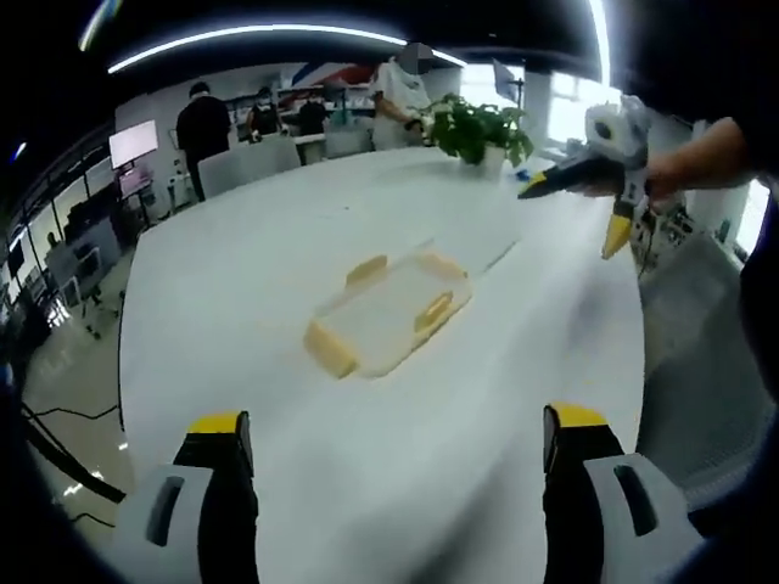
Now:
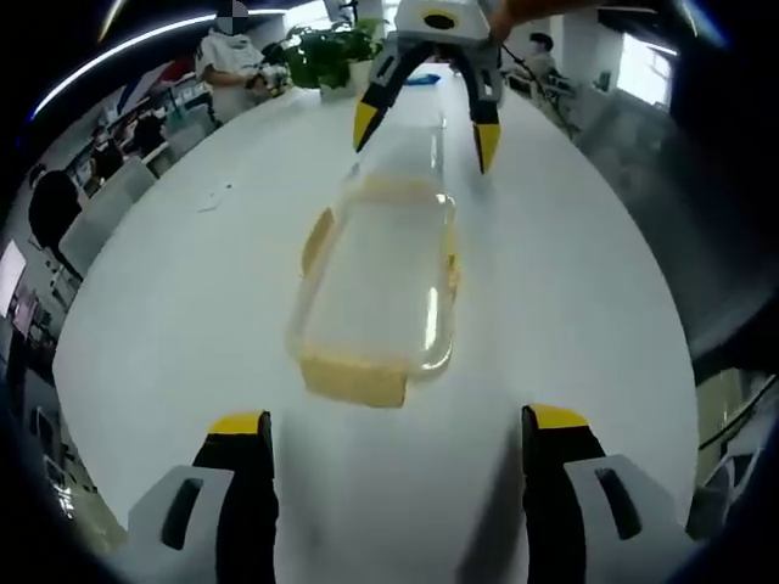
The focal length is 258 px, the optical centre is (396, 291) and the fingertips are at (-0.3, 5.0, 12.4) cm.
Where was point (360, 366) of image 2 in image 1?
[336, 345]
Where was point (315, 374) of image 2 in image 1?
[310, 334]
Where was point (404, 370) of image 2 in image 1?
[356, 361]
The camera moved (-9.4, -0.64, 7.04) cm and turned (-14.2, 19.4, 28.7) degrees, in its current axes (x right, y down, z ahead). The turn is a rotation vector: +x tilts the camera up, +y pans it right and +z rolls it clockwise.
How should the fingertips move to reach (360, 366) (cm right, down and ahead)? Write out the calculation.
In image 1: (336, 345)
Lens distortion: small
With the camera's turn undone = (336, 345) rotated by (14.2, -19.4, -28.7) degrees = (262, 332)
Shift in x = 262 - 360 = -98 px
Pixels from centre = 262 - 396 = -134 px
Depth = (focal length * move right - pixels from centre * move ahead) / shift = (258 * (-9.4) - (-134) * 7.04) / (-98) = (-2425.2 - (-943.36)) / (-98) = -1481.84 / (-98) = 15.1 cm
Right of the camera ~ -2.2 cm
Down from the camera ~ 4.6 cm
From the fingertips = (right, down, depth) - fingertips = (-2.2, 4.6, 15.1) - (-0.3, 5.0, 12.4) = (-1.9, -0.4, 2.7) cm
Between the fingers? no
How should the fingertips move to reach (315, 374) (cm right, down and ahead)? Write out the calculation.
In image 1: (310, 334)
Lens distortion: small
With the camera's turn undone = (310, 334) rotated by (14.2, -19.4, -28.7) degrees = (227, 338)
Shift in x = 227 - 315 = -88 px
Pixels from centre = 227 - 396 = -169 px
Depth = (focal length * move right - pixels from centre * move ahead) / shift = (258 * (-9.4) - (-169) * 7.04) / (-88) = (-2425.2 - (-1189.76)) / (-88) = -1235.44 / (-88) = 14.0 cm
Right of the camera ~ -4.8 cm
Down from the camera ~ 4.9 cm
From the fingertips = (right, down, depth) - fingertips = (-4.8, 4.9, 14.0) - (-0.3, 5.0, 12.4) = (-4.5, -0.1, 1.6) cm
Between the fingers? no
